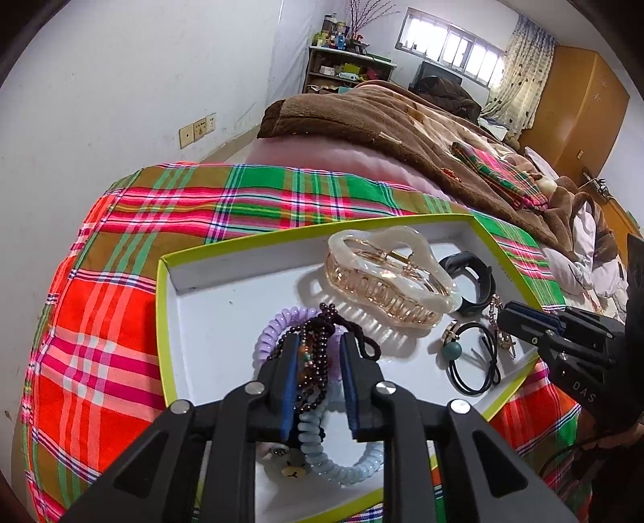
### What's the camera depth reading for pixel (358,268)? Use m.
about 0.140 m

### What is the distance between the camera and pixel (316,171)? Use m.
about 0.257 m

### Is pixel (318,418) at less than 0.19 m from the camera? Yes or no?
yes

